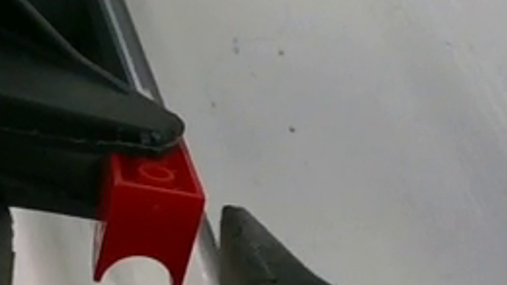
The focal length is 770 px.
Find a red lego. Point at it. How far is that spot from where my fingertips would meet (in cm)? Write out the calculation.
Where the fingertips would meet: at (114, 218), depth ≈ 14.9 cm
Red lego: at (155, 196), depth ≈ 12.9 cm
Forward = object depth - fingertip depth = 12.9 - 14.9 = -2.0 cm
Right of the fingertips ≈ 0.7 cm
Down from the fingertips ≈ -0.6 cm
Straight-line distance = sqrt(forward^2 + right^2 + down^2) = sqrt((-2.0)^2 + 0.7^2 + (-0.6)^2) = 2.2 cm
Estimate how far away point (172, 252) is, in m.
0.132
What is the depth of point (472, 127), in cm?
29.4
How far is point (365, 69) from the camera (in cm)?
33.9
